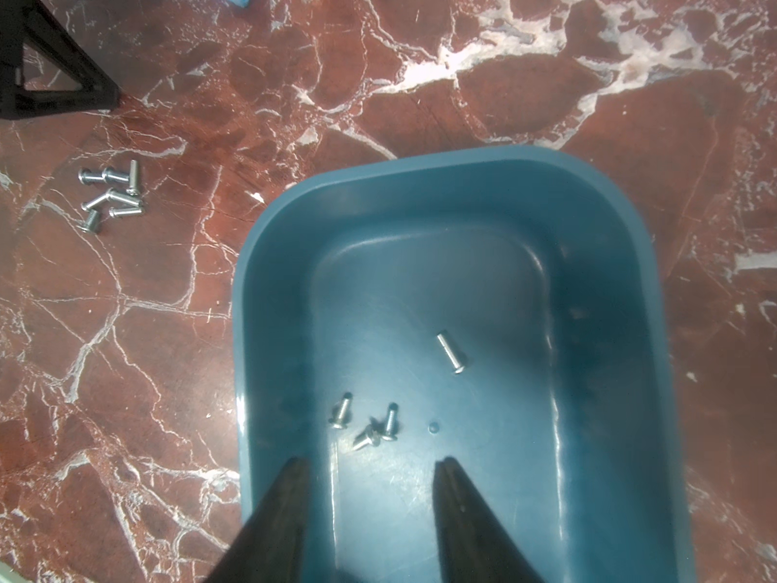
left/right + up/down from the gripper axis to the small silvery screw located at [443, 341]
41mm to the right, then 21mm down
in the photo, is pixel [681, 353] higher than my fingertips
yes
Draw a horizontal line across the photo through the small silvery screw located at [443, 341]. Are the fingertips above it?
no
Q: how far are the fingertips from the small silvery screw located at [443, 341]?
103mm
